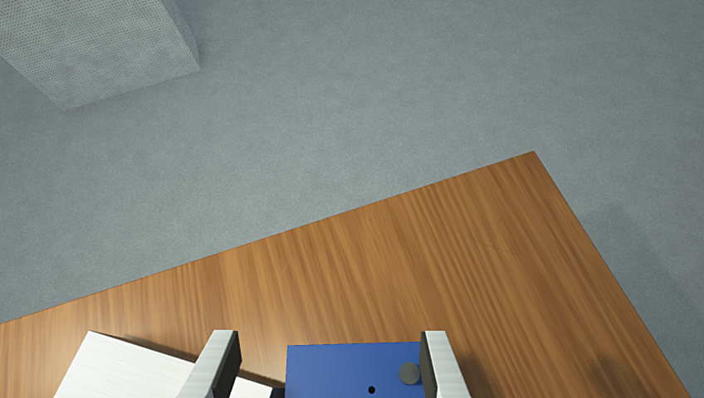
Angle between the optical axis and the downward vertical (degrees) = 27
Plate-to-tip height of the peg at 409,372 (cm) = 3.3
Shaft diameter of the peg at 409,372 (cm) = 1.5
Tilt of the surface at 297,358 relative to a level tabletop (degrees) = 0
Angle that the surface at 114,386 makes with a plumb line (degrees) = 90
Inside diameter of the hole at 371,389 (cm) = 0.6
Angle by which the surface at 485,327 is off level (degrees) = 0
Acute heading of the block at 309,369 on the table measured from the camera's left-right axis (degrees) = 1
